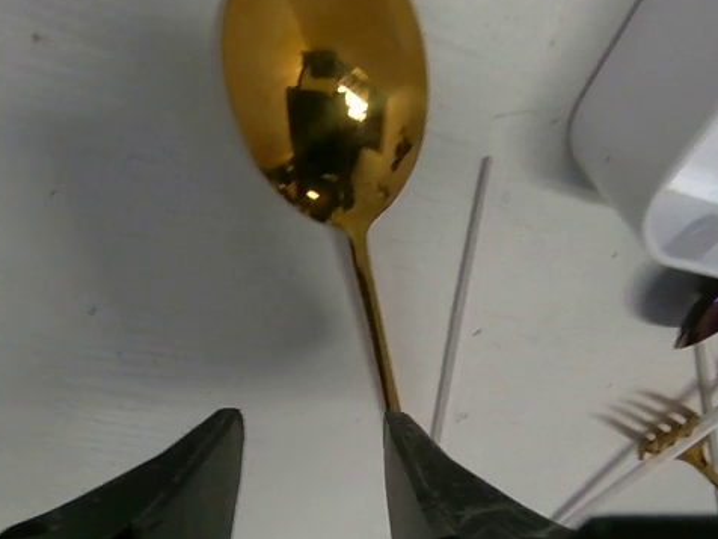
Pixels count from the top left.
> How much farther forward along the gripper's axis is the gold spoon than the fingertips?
The forward offset of the gold spoon from the gripper's fingertips along the gripper's axis is 0.034 metres.
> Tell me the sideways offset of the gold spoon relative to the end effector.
The side-to-side move that centers the gripper on the gold spoon is 0.004 metres right.
